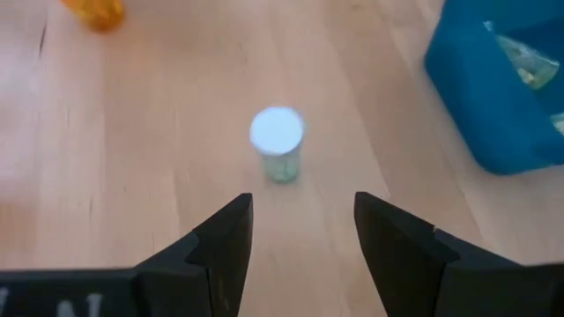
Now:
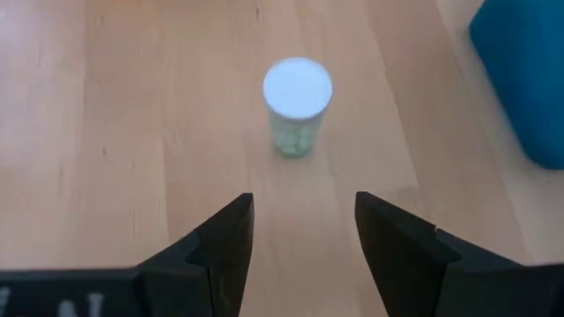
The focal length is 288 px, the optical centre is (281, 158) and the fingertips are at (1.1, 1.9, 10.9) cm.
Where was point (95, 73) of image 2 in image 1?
[112, 124]
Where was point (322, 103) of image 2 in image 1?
[296, 141]
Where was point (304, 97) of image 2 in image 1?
[283, 137]
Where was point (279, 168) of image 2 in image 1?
[273, 193]
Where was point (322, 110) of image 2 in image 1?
[298, 146]
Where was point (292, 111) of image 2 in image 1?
[274, 148]
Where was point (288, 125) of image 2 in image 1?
[274, 159]
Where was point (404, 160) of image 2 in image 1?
[377, 177]
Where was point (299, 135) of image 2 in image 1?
[286, 164]
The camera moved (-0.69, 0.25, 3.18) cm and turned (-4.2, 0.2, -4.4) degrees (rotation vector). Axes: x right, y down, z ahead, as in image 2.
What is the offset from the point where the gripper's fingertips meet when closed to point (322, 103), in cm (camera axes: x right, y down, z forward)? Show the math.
Same point in image 1: (296, 141)
Lens distortion: small
With the camera's turn undone = (296, 141) rotated by (4.2, -0.2, 4.4) degrees = (297, 121)
Shift in x = 297 - 322 = -25 px
Pixels from centre = 297 - 281 = 16 px
Depth = (focal length · move right - pixels from centre · move ahead) / shift = (288 · (-0.69) - 16 · 3.18) / (-25) = (-198.72 - 50.88) / (-25) = -249.6 / (-25) = 10.0 cm
Right of the camera = (x - centre x) · depth / focal length = (322 - 281) · 10.0 / 288 = 1.4 cm
Down from the camera = (y - centre y) · depth / focal length = (103 - 158) · 10.0 / 288 = -1.9 cm
From the fingertips = (right, down, depth) - fingertips = (1.4, -1.9, 10.0) - (1.1, 1.9, 10.9) = (0.3, -3.8, -0.9) cm
Would the fingertips close on that exact spot? no
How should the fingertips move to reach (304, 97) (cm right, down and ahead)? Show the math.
Same point in image 1: (283, 137)
Lens distortion: small
With the camera's turn undone = (283, 137) rotated by (4.2, -0.2, 4.4) degrees = (284, 116)
Shift in x = 284 - 304 = -20 px
Pixels from centre = 284 - 281 = 3 px
Depth = (focal length · move right - pixels from centre · move ahead) / shift = (288 · (-0.69) - 3 · 3.18) / (-20) = (-198.72 - 9.54) / (-20) = -208.26 / (-20) = 10.4 cm
Right of the camera = (x - centre x) · depth / focal length = (304 - 281) · 10.4 / 288 = 0.8 cm
Down from the camera = (y - centre y) · depth / focal length = (97 - 158) · 10.4 / 288 = -2.2 cm
From the fingertips = (right, down, depth) - fingertips = (0.8, -2.2, 10.4) - (1.1, 1.9, 10.9) = (-0.3, -4.1, -0.5) cm
Would the fingertips close on that exact spot? no
